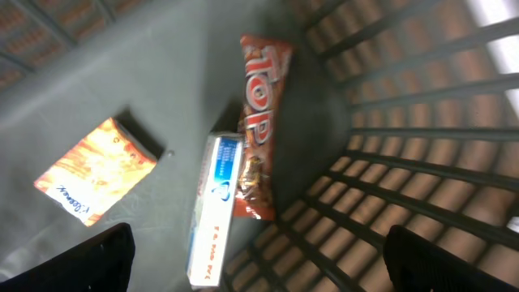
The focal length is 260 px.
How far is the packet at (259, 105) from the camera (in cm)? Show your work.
Real size ~ 17.7 cm
Edges: (248, 216), (267, 39)
Size in pixels = sqrt((267 - 248)**2 + (216 - 39)**2) = 178 px
Distance from the camera = focal length * real size / size in pixels = 260 * 17.7 / 178 = 25.9 cm
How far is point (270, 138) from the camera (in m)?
0.27
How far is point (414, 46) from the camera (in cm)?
19.9
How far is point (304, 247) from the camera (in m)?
0.21
